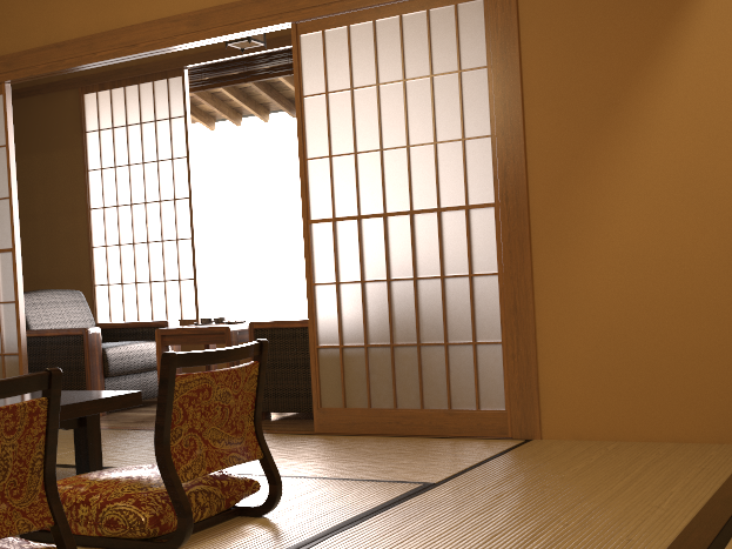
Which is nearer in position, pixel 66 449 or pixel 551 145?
pixel 551 145

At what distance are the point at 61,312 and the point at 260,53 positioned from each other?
2166 mm

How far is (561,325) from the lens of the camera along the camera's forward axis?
14.2 ft

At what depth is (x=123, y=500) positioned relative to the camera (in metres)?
2.86

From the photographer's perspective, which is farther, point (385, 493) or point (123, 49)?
point (123, 49)

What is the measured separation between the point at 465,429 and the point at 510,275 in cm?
71

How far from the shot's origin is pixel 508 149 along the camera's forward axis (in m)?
4.41

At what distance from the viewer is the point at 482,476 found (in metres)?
3.64

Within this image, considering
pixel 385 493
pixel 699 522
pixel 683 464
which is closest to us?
pixel 699 522

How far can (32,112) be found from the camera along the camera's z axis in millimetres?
7986

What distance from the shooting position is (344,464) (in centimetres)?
402

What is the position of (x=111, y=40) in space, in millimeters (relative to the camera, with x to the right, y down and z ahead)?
(-1326, -1215, 5403)

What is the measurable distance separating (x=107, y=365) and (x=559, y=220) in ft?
9.94

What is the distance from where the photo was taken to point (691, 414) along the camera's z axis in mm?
4098

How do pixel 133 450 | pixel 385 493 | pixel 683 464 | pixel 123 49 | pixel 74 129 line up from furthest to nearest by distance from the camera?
pixel 74 129 > pixel 123 49 > pixel 133 450 > pixel 683 464 > pixel 385 493

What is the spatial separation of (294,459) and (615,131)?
6.05 feet

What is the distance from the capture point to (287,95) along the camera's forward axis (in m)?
8.71

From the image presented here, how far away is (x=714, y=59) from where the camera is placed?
4.03 meters

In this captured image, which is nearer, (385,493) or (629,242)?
(385,493)

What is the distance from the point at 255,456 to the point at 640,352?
5.92 feet

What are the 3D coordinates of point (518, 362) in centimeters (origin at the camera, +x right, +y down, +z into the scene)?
(64, 37, 441)

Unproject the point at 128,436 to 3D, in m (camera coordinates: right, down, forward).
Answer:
(-1.18, 0.81, 5.14)

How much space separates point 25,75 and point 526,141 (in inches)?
115
